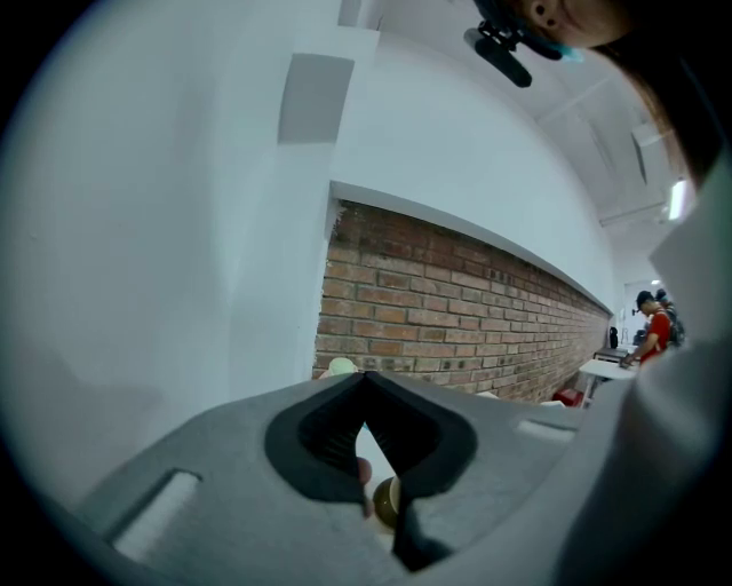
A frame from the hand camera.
Under 0.1 m from the camera, the surface at [312, 400]?
Answer:
Yep
Which of the surface at [326, 341] and the surface at [305, 240] is at the greater distance from the camera?
Answer:
surface at [326, 341]
I need to know which is nearer the camera, the surface at [418, 319] or the surface at [525, 324].
Answer:
surface at [418, 319]
distance camera the surface at [509, 180]
(Unit: metres)
Answer:
0.558
Find the depth of the surface at [456, 343]. (Unit: metres)
Answer:
0.639
I'd like to know the distance between the surface at [326, 341] and the surface at [525, 324]. (Unit: metres)
Answer:
1.047
